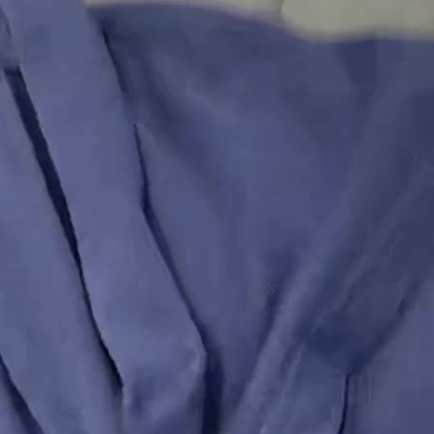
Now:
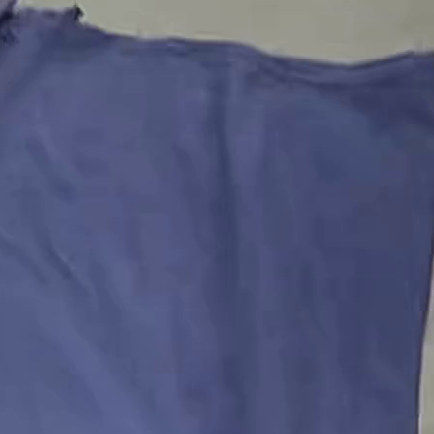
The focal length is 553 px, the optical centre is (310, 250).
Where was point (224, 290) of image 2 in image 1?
[130, 61]
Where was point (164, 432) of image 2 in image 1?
[38, 235]
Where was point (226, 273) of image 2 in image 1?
[135, 43]
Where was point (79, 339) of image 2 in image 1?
out of view
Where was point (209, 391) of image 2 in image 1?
[98, 177]
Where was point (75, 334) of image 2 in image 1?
out of view
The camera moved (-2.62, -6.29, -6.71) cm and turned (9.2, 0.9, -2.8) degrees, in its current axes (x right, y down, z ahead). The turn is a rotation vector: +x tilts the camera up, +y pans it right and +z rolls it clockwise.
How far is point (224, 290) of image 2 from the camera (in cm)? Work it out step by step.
In image 1: (130, 61)
Lens distortion: too large to triangulate
Depth by eye ≈ 27.1 cm
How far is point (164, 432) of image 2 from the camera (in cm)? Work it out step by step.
In image 1: (38, 235)
Lens distortion: too large to triangulate
Depth by eye ≈ 22.9 cm
